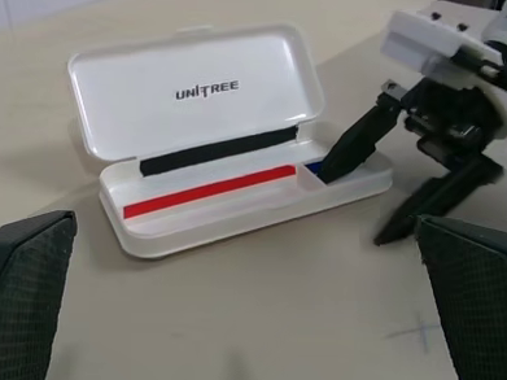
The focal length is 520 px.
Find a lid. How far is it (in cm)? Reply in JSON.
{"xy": [186, 90], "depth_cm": 38.7}
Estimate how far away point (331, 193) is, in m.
0.343
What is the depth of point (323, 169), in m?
0.370
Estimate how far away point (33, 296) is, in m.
0.079
